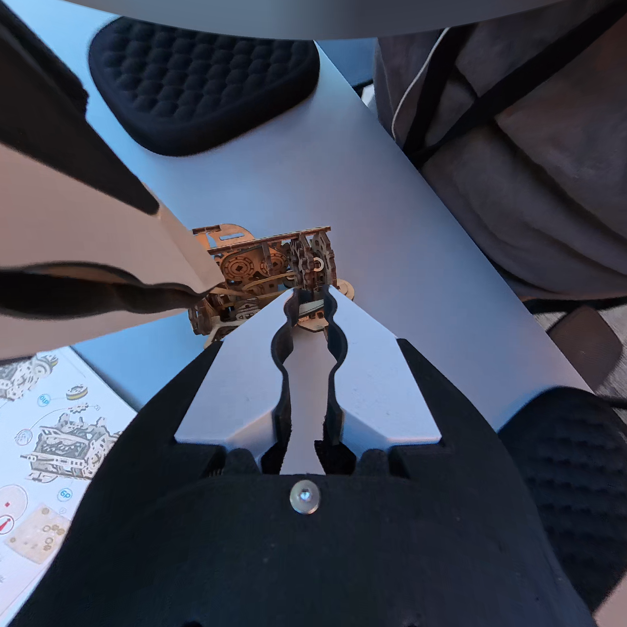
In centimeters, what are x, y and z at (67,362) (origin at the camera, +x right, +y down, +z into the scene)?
(-17.2, 3.4, 18.3)

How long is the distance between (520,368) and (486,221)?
13.1cm

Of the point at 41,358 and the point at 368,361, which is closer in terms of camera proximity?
the point at 368,361

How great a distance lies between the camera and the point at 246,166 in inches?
8.91

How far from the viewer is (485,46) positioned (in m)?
0.152

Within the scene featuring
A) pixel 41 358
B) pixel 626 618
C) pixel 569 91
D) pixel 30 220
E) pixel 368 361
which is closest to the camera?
pixel 30 220

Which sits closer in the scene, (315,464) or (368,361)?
(368,361)

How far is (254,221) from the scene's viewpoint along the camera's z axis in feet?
0.720

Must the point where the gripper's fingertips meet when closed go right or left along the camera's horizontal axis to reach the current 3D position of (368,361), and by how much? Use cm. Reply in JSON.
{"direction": "right", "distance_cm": 1.8}

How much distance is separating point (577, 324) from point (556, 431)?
0.260m

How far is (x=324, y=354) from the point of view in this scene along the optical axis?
21.0 centimetres

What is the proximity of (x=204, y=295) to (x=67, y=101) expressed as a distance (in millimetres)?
74

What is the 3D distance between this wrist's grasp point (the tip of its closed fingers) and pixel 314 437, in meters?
0.117

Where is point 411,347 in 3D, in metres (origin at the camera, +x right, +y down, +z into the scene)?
(0.034, 0.012, 0.092)

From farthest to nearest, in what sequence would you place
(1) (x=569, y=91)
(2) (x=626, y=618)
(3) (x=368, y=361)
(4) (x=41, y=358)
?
(2) (x=626, y=618)
(4) (x=41, y=358)
(1) (x=569, y=91)
(3) (x=368, y=361)

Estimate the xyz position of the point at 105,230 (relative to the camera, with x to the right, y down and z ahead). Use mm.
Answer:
(-48, -19, 61)

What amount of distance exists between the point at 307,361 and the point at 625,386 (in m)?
1.544

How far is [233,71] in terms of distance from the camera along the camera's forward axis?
218 mm

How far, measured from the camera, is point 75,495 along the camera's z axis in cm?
17.0

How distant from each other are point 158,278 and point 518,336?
0.279 meters

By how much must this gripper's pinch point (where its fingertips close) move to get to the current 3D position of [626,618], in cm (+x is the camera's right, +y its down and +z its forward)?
(24.8, 25.5, 5.5)

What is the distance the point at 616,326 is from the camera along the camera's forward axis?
110.4 centimetres

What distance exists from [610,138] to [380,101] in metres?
0.177

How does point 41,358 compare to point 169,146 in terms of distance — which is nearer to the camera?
point 41,358

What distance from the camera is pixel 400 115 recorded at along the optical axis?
0.733 ft

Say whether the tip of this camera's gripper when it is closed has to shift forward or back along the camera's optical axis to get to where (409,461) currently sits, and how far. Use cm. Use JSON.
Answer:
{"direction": "back", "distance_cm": 9.4}

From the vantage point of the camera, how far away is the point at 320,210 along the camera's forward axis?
0.752 feet
